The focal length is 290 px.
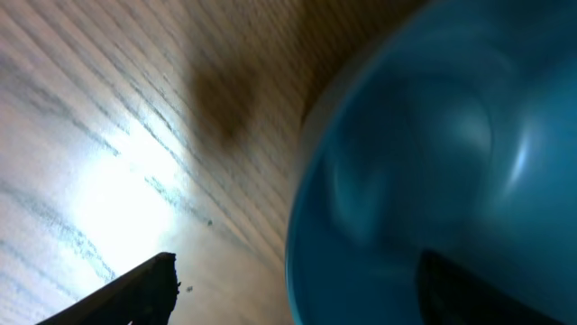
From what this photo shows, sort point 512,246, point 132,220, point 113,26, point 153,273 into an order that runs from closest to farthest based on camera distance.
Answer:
point 153,273
point 113,26
point 132,220
point 512,246

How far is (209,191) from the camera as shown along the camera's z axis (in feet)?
0.459

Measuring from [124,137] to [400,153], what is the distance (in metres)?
0.130

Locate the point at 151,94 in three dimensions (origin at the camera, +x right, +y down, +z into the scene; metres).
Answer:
(-0.058, -0.028, 0.120)

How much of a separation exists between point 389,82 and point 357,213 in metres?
0.068

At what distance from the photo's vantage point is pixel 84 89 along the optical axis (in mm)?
115

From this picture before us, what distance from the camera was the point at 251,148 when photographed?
137 mm

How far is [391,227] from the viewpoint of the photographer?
0.165 meters

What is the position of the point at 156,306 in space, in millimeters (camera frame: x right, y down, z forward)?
(-39, 41, 83)

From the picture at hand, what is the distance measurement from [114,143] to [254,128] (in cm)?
6.0

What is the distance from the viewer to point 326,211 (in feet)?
0.491

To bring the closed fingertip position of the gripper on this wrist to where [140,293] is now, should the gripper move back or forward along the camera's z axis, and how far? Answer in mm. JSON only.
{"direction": "back", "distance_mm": 21}

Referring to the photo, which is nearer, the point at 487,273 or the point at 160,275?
the point at 160,275

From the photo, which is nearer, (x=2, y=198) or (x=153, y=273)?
(x=153, y=273)

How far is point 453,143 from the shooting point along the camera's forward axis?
6.12 inches

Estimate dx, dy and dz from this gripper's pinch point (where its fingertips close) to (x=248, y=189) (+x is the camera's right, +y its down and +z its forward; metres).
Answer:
(-0.020, -0.021, 0.048)

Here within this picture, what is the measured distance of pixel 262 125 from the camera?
0.439 feet

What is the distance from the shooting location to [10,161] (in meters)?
0.118

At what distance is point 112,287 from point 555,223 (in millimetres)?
196

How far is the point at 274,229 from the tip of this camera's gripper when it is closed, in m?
0.060

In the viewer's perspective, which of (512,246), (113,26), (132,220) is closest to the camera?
(113,26)

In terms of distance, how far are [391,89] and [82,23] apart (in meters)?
0.129

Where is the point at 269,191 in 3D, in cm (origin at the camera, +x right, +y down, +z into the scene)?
(-1.1, 1.4, 14.6)

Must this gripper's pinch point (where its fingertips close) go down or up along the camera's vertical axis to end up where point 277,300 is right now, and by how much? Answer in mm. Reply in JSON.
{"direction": "down", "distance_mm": 47}

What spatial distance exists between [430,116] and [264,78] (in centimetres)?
8.5

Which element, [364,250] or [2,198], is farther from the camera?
[364,250]

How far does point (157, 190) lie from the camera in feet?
0.440
